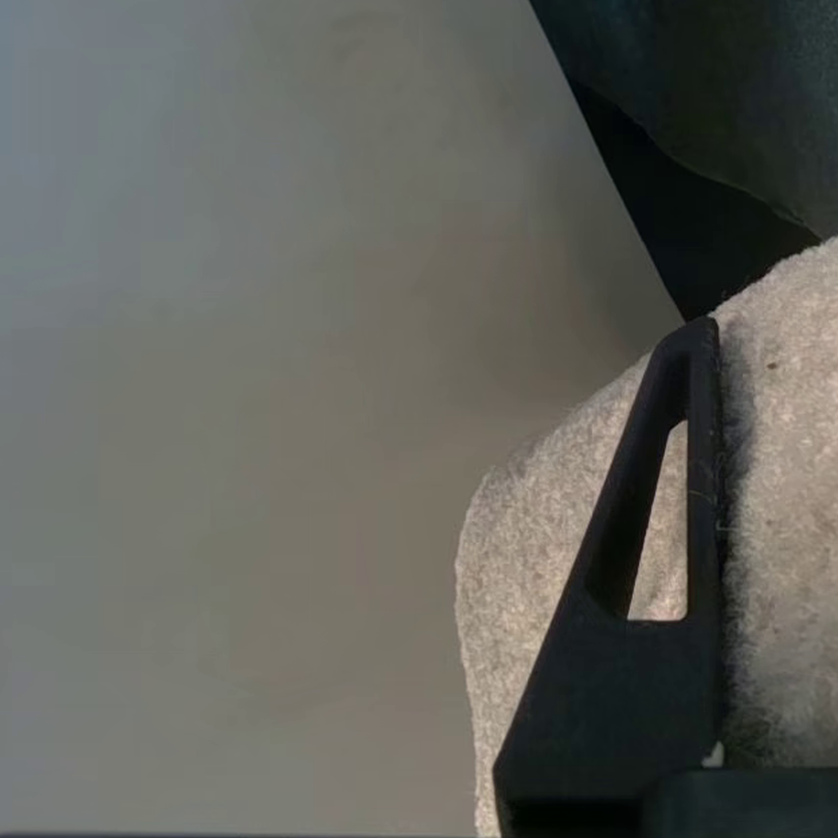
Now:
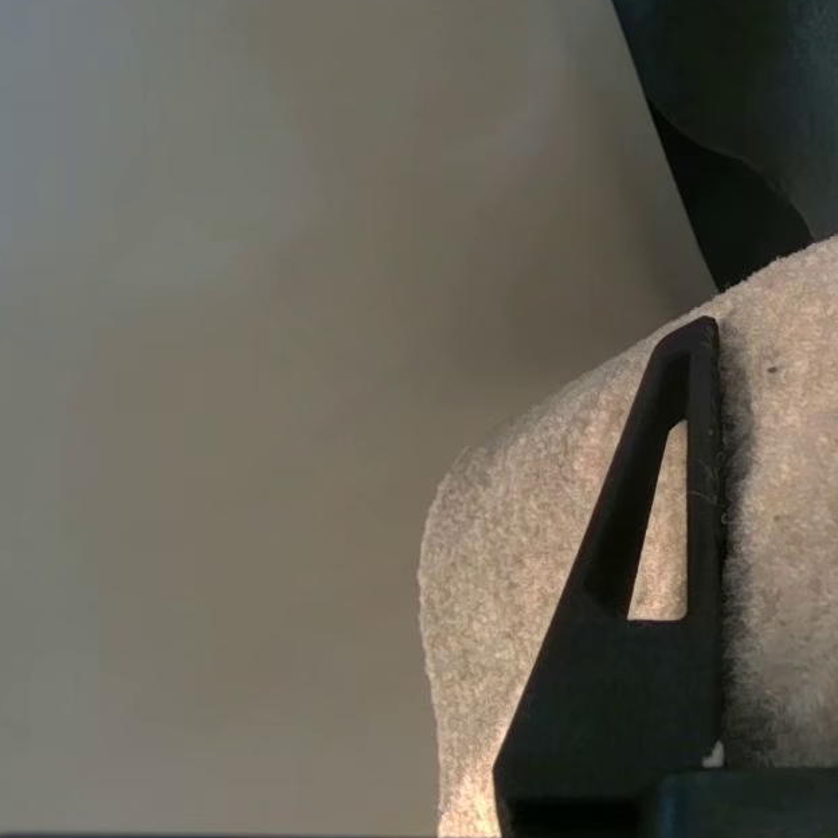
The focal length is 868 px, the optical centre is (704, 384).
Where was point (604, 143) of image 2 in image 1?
[561, 215]
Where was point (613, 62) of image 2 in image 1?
[564, 128]
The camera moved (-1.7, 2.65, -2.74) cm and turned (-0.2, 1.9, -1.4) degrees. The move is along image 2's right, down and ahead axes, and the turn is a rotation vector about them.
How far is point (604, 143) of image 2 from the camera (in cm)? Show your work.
Match in image 1: (561, 215)
Lens distortion: small
Without the rotation = (561, 215) rotated by (0.2, -1.9, 1.4) degrees = (535, 207)
Shift in x = 535 - 604 = -69 px
Pixels from centre = 535 - 704 = -169 px
Depth = (focal length * move right - pixels from centre * move ahead) / shift = (868 * (-1.7) - (-169) * (-2.74)) / (-69) = (-1475.6 - 463.06) / (-69) = -1938.66 / (-69) = 28.1 cm
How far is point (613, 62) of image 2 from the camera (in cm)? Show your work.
Match in image 1: (564, 128)
Lens distortion: small
Without the rotation = (564, 128) rotated by (0.2, -1.9, 1.4) degrees = (541, 119)
Shift in x = 541 - 613 = -72 px
Pixels from centre = 541 - 704 = -163 px
Depth = (focal length * move right - pixels from centre * move ahead) / shift = (868 * (-1.7) - (-163) * (-2.74)) / (-72) = (-1475.6 - 446.62) / (-72) = -1922.22 / (-72) = 26.7 cm
